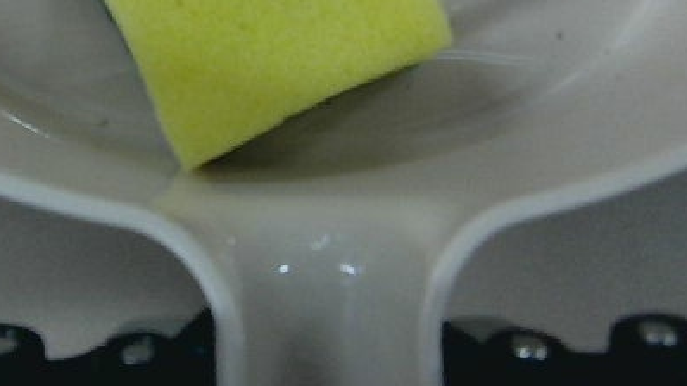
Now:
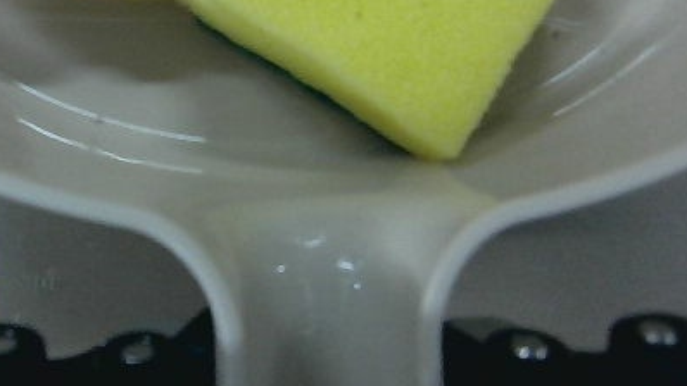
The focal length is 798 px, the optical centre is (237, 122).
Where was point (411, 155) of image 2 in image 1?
hidden
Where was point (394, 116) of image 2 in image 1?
hidden
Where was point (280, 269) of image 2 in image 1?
moved
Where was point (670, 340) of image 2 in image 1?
on the gripper
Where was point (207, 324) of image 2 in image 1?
on the gripper
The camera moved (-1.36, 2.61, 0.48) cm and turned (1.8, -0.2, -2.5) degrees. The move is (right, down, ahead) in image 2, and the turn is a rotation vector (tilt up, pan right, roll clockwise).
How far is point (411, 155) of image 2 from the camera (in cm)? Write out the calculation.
In image 1: hidden, so can't triangulate
Depth: about 15.4 cm
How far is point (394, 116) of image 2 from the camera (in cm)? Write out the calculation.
In image 1: hidden, so can't triangulate
Depth: about 14.3 cm
